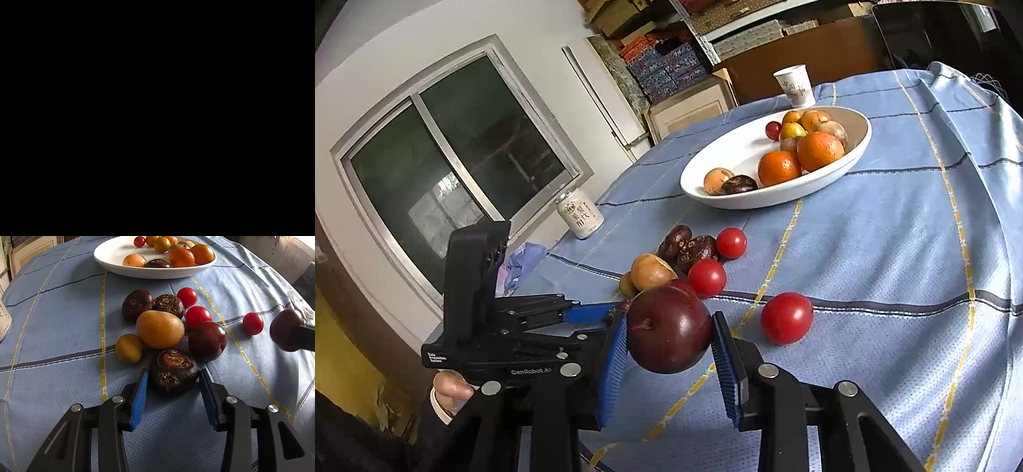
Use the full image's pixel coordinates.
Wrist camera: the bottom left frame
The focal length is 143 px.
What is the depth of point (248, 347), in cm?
16.7
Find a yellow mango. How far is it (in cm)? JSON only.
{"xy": [160, 328], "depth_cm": 12.1}
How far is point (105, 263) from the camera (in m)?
0.179
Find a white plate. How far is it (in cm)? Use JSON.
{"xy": [112, 257], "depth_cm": 25.0}
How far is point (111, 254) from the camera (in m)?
0.255
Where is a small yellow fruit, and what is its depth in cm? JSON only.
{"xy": [129, 348], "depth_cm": 12.2}
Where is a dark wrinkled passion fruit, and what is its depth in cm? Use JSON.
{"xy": [174, 370], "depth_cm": 11.5}
